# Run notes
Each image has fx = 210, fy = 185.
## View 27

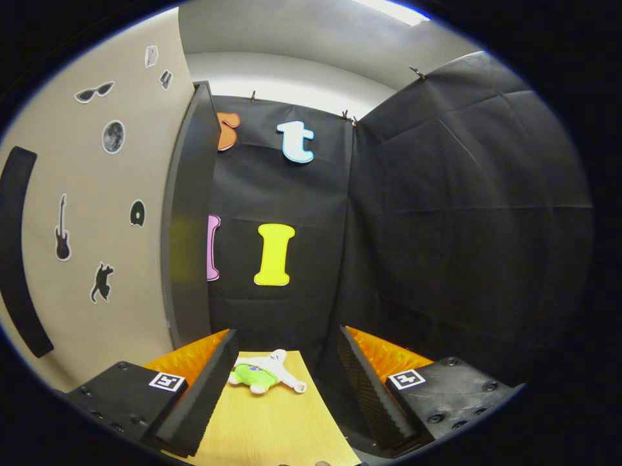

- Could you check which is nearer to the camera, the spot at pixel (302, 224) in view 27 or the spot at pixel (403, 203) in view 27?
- the spot at pixel (403, 203) in view 27
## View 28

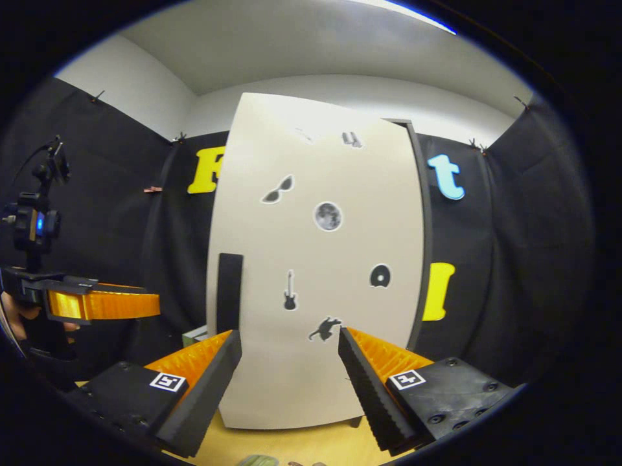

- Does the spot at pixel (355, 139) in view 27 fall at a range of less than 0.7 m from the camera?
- nope
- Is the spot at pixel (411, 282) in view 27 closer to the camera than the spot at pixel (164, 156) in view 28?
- yep
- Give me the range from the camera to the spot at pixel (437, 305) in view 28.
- 0.759 m
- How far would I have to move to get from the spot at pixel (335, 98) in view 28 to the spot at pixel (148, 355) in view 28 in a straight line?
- 2.221 m
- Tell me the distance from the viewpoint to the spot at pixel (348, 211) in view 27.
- 0.993 m
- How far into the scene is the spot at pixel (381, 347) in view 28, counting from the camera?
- 0.108 m
